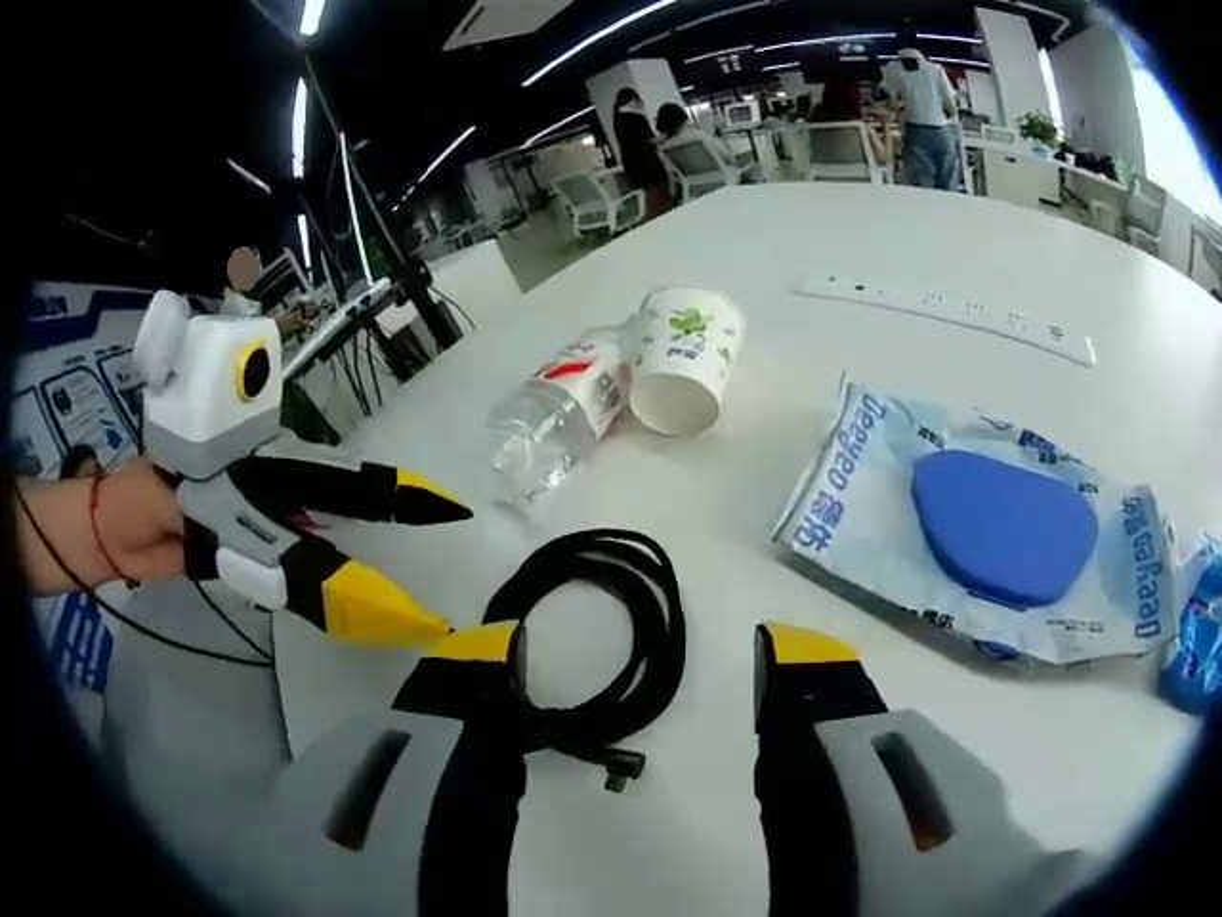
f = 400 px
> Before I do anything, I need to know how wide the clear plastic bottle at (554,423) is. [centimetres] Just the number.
5.9
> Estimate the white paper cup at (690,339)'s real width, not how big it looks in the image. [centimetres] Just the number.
6.0
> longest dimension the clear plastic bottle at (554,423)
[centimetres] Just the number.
10.6
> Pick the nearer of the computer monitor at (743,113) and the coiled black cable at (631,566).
coiled black cable
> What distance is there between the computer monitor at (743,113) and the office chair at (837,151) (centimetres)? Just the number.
134.1
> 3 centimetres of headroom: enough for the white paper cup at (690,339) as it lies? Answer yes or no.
no
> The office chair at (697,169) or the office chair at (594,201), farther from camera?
office chair at (594,201)
